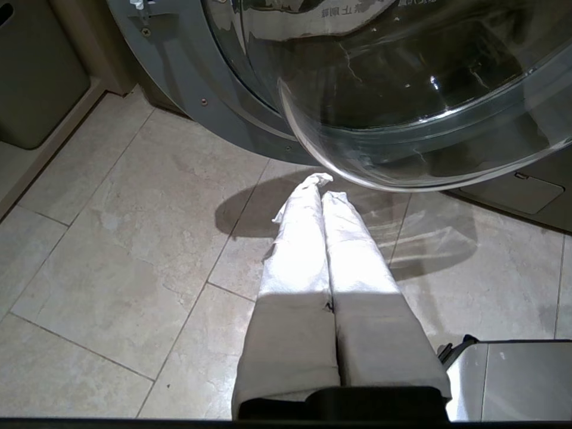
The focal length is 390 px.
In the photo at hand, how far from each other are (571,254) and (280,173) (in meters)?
0.658

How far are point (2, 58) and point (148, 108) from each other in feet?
1.111

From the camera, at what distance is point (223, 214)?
0.889 m

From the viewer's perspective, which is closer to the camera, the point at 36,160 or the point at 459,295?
the point at 459,295

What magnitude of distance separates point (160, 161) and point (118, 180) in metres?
0.111

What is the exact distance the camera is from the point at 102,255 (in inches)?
33.69

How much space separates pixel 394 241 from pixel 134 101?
0.790 m

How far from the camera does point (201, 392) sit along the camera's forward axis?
2.341 ft

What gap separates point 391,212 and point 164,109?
0.663 metres

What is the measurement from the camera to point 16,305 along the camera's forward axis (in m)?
0.823

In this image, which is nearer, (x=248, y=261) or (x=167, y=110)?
(x=248, y=261)

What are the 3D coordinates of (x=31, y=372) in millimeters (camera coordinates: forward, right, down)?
(744, -502, 311)

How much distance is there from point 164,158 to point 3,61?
382mm

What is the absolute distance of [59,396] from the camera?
0.721 meters

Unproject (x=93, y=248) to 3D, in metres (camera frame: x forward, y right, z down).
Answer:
(0.863, -0.435, 0.078)

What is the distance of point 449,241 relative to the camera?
0.831m

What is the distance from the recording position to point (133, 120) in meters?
1.038

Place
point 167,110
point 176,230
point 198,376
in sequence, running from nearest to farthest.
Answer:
point 198,376 → point 176,230 → point 167,110

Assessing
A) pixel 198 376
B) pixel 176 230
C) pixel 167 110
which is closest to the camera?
pixel 198 376

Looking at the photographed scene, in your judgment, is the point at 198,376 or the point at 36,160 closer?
the point at 198,376

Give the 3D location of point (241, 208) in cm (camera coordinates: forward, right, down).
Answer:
(89.4, -10.3, -1.4)

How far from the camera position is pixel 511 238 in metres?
0.829

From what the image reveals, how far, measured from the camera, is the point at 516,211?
82.8cm
